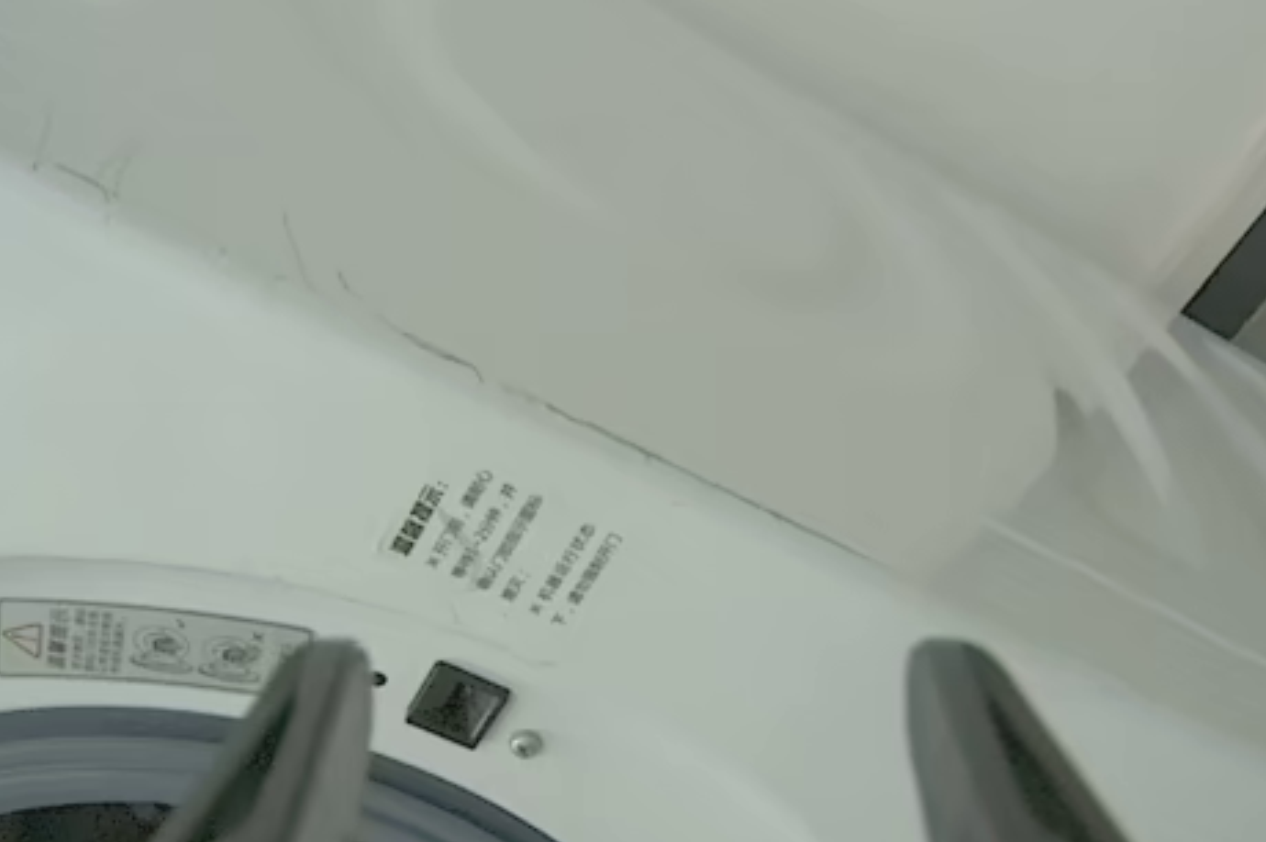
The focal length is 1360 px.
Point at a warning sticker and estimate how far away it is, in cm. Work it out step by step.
Position in the image: (485, 532)
Endpoints: (410, 499), (600, 586)
Size in the image = sqrt((600 - 410)^2 + (586 - 499)^2) = 209 px
Real size ≈ 4.8 cm
Distance from the camera = focal length * real size / size in the image = 1360 * 4.8 / 209 = 31.2 cm
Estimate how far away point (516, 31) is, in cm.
53.2
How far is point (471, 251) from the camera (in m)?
0.342
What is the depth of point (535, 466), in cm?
30.4
